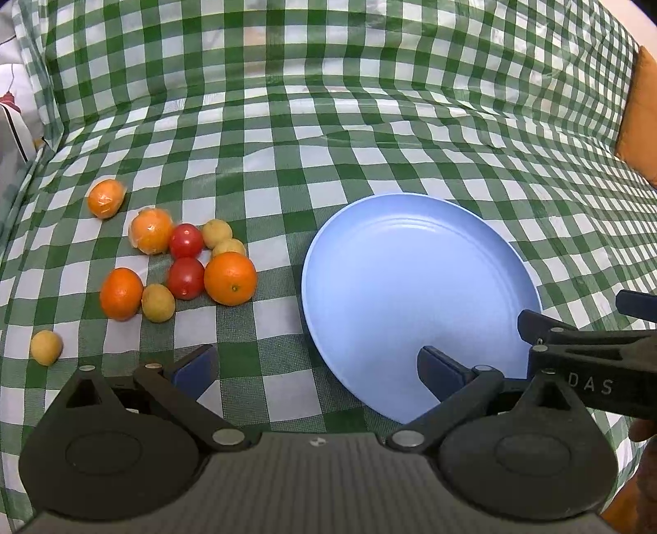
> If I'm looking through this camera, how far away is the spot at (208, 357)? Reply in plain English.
0.119 m or so.
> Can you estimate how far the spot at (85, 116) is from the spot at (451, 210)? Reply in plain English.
Roughly 0.528 m in a straight line.
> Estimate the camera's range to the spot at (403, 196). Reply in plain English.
Maybe 0.253 m.
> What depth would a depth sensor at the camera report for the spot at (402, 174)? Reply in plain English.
Roughly 0.302 m.
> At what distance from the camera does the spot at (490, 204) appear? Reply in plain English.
Close to 0.300 m.
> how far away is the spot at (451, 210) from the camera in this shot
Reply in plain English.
About 0.254 m from the camera.
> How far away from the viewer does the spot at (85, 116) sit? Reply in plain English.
About 0.323 m.
